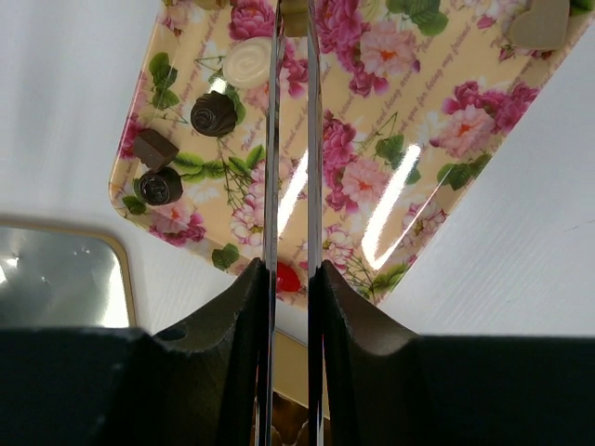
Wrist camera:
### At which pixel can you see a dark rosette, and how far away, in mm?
214,113, 225 mm

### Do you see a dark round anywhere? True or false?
true

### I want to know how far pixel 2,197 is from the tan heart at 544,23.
roughly 391 mm

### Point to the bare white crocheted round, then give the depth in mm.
no bare white crocheted round visible

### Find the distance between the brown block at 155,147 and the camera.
roughly 237 mm

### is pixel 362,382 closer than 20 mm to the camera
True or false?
false

